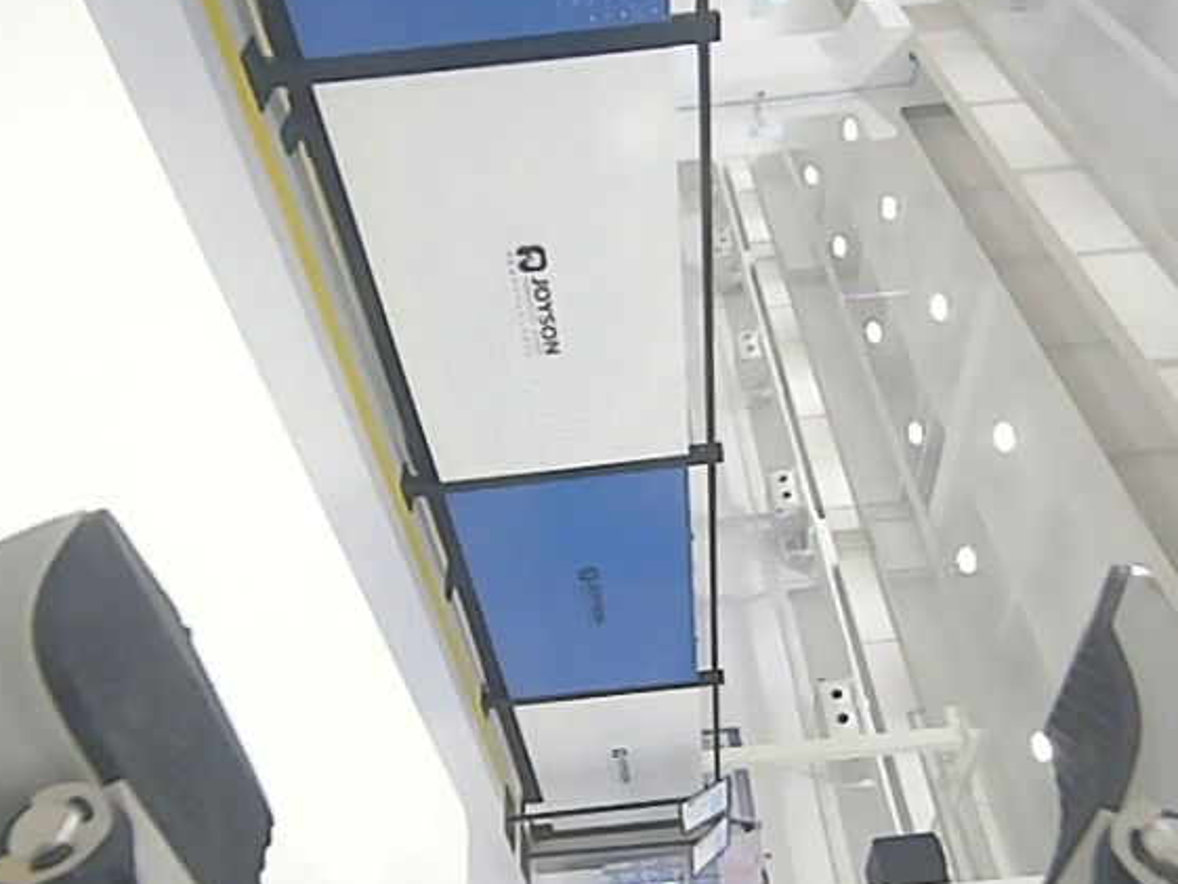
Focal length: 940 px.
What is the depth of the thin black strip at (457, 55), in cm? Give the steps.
Real span ≈ 105.6 cm
Endpoints: (269, 78), (721, 25)
Apparent span = √((721 − 269)² + (78 − 25)²) = 455 px
Depth = focal length × real span ÷ apparent span = 940 × 105.6 ÷ 455 = 218.2 cm
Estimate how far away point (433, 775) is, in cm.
86.1
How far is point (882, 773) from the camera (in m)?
4.916
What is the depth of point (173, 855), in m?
0.084
